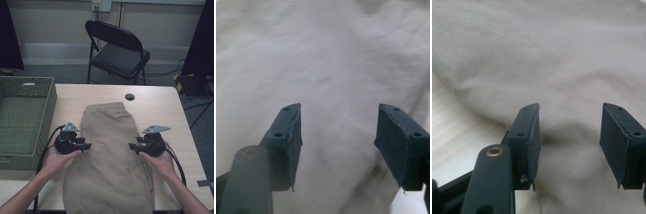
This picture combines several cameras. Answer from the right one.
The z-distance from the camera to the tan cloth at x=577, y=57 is 19 cm.
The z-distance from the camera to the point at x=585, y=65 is 18 cm.
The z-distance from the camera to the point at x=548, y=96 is 16 cm.
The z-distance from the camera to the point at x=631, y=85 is 18 cm.
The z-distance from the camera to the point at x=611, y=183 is 11 cm.
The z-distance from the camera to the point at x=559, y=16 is 22 cm.
